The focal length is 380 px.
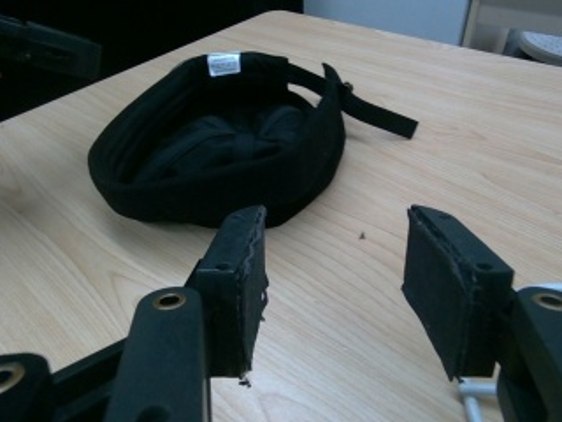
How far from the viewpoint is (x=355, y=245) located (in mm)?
246

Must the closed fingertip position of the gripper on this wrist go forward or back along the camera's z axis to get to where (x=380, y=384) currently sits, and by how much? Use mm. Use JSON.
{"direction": "forward", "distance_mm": 70}

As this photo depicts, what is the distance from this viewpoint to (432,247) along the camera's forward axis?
84 millimetres

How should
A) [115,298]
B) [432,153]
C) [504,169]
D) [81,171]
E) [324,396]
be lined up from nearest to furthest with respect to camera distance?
[324,396], [115,298], [504,169], [432,153], [81,171]

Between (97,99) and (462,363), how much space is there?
1.495 feet

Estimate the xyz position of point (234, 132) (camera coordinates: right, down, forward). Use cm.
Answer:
(-3.4, -5.9, 28.8)

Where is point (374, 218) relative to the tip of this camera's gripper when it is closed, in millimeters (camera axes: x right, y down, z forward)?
(49, -3, 149)

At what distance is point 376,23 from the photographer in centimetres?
142.6

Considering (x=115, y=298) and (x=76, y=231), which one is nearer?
(x=115, y=298)

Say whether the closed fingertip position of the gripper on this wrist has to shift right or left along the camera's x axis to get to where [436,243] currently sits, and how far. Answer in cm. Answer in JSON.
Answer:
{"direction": "right", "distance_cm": 1.9}

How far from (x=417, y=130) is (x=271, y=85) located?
136 millimetres

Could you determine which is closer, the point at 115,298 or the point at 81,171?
the point at 115,298

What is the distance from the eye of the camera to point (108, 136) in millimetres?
290

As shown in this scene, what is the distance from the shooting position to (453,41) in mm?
1306

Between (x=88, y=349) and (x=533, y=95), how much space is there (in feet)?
1.412

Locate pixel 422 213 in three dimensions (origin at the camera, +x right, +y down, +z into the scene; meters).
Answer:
(0.036, 0.001, 0.094)

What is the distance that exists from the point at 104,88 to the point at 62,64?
0.206 m

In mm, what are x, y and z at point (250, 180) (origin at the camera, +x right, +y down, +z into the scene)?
(-18, -18, 225)

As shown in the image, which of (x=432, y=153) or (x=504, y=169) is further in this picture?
(x=432, y=153)

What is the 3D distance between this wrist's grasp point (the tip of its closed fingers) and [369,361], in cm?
10.7

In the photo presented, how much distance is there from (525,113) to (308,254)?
0.859ft

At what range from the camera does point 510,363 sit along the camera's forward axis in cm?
6.6

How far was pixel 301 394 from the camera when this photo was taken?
182mm

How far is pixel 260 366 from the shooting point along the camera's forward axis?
0.636ft

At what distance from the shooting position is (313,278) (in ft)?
0.754

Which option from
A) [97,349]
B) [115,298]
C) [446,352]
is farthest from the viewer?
[115,298]

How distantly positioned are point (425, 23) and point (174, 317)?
1.529m
